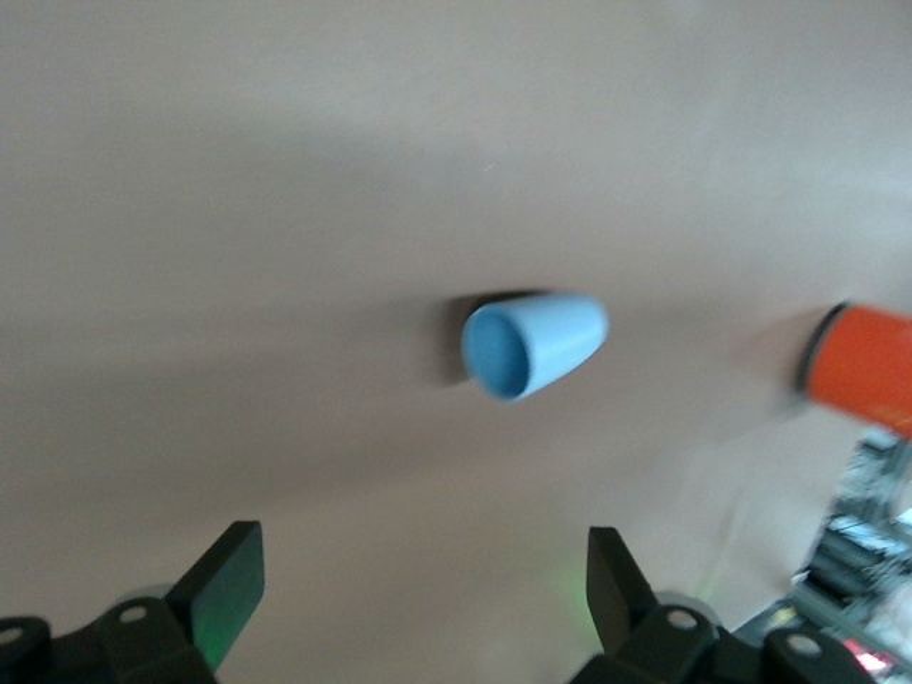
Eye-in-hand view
1. How long is the small light-blue tapered plastic cup located at (546,348), as best you can tell? In meters, please.
0.126 m
2. What's the actual width across the small light-blue tapered plastic cup located at (546,348)? In meters, please.
0.073 m
3. depth check: the orange can located at (857,364) vs the small light-blue tapered plastic cup located at (546,348), which is farther
The orange can
